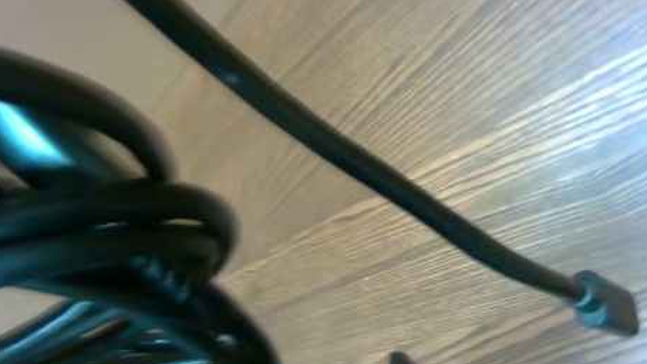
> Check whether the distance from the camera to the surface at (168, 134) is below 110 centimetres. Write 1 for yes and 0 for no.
1
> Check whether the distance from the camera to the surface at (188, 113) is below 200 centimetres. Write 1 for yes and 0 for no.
1
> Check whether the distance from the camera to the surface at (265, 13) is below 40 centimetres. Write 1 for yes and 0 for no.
0
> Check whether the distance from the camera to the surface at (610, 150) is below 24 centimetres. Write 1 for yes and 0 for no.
0
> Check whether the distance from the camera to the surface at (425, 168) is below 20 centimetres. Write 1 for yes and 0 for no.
0
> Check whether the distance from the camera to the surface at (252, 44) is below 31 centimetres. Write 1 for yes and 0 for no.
0
